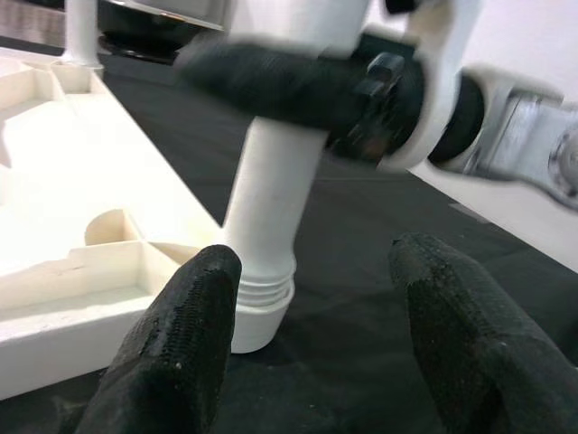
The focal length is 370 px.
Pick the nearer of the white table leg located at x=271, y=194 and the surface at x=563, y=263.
the white table leg located at x=271, y=194
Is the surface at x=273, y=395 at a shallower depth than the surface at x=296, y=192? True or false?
false
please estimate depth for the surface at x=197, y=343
around 6.6 cm
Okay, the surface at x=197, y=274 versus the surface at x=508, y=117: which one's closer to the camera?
the surface at x=197, y=274
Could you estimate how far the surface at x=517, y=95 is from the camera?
around 16.5 cm
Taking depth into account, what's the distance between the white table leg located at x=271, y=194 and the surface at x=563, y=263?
around 60.5 cm
